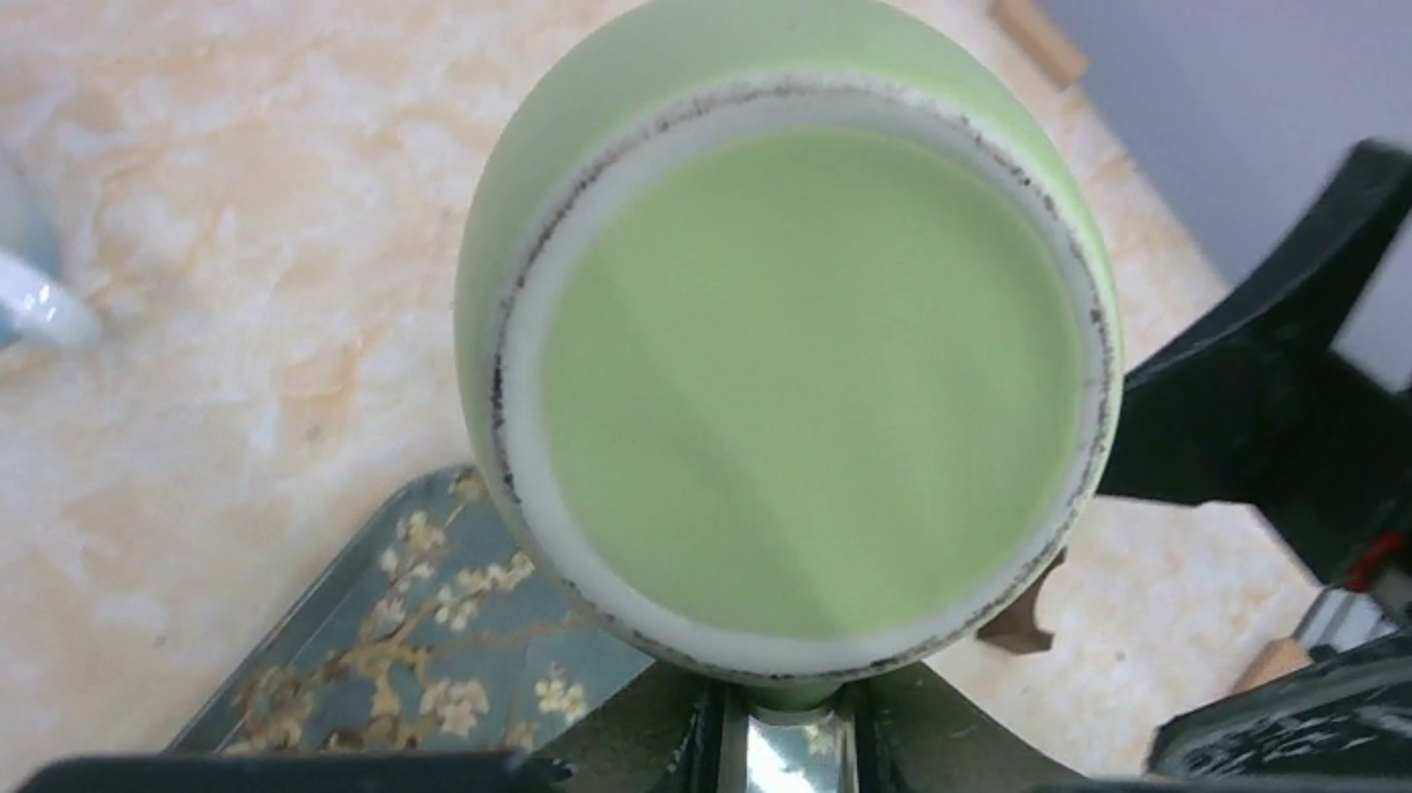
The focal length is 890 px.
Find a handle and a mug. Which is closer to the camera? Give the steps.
Handle: pixel (54, 316), depth ≈ 29.1 cm
Mug: pixel (786, 325), depth ≈ 7.4 cm
Depths: 7.4 < 29.1
Closer: mug
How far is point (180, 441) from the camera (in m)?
0.36
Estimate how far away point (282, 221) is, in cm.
40.0
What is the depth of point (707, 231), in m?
0.07
